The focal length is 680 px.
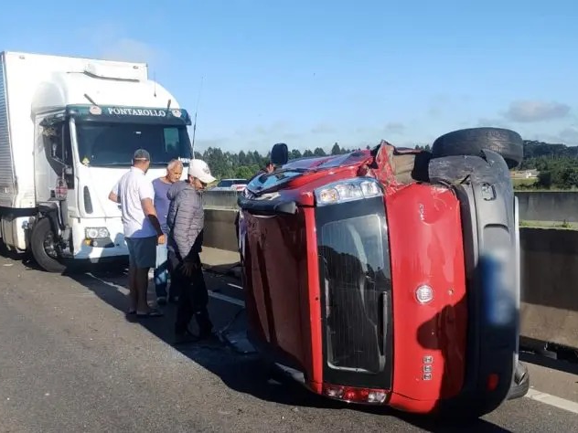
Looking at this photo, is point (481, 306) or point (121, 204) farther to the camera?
point (121, 204)

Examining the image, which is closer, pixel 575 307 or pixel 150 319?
pixel 575 307

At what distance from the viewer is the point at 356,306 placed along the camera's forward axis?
399 centimetres

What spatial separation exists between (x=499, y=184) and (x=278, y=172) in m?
1.73

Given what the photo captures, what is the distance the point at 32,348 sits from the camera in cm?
669

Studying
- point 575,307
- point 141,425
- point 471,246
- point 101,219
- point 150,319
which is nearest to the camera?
point 471,246

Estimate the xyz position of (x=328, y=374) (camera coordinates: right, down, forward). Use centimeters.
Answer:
(24, 96, 414)

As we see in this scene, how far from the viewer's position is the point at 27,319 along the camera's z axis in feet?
26.2

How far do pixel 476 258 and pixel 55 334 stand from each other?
5.00 metres

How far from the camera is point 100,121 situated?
10903 millimetres

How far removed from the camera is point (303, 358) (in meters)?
4.26

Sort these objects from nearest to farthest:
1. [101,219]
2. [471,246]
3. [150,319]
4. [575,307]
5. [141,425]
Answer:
1. [471,246]
2. [141,425]
3. [575,307]
4. [150,319]
5. [101,219]

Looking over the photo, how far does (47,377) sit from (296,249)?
9.34 feet

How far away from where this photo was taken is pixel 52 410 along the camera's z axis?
4.97m

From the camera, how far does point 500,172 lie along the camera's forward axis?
4.02 metres

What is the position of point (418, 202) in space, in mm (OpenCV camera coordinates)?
(739, -81, 3870)

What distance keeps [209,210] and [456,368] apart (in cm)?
959

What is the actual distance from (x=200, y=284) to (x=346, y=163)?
2.64 meters

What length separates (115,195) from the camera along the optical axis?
9.30 meters

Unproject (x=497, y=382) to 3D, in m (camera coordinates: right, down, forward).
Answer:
(1.22, 0.97, 3.95)

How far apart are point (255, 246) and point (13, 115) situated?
875 cm

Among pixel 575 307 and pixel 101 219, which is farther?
pixel 101 219

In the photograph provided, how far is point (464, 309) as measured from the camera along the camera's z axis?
387cm
